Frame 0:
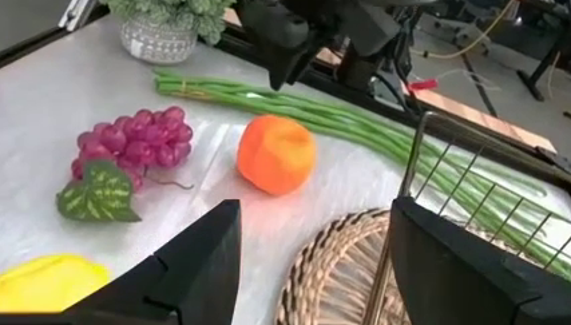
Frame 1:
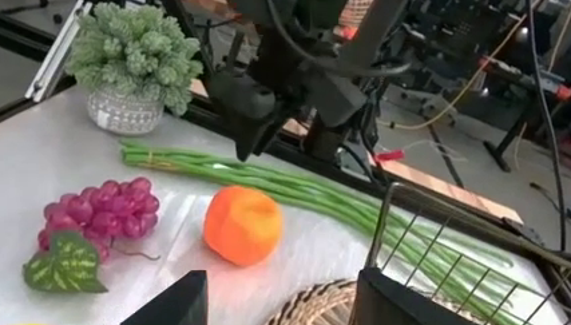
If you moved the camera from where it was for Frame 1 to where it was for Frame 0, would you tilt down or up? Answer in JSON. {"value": "down"}
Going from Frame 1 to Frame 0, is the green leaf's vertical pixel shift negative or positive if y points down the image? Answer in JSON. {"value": "negative"}
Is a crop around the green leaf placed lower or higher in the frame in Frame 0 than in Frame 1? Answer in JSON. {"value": "higher"}
